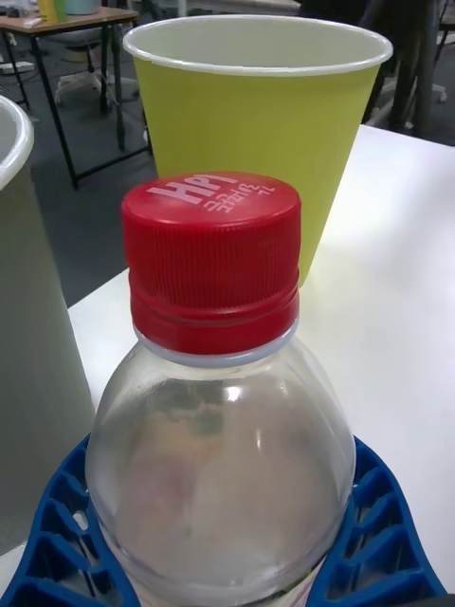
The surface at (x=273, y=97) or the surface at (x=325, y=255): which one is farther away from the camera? The surface at (x=325, y=255).
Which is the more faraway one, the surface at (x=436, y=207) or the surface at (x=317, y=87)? The surface at (x=436, y=207).
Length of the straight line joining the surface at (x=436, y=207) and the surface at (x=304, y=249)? About 0.314 meters.
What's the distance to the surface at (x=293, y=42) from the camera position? About 0.361 meters.
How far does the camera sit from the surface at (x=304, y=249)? About 0.369 meters.
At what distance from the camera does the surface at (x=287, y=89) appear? About 0.232 meters.
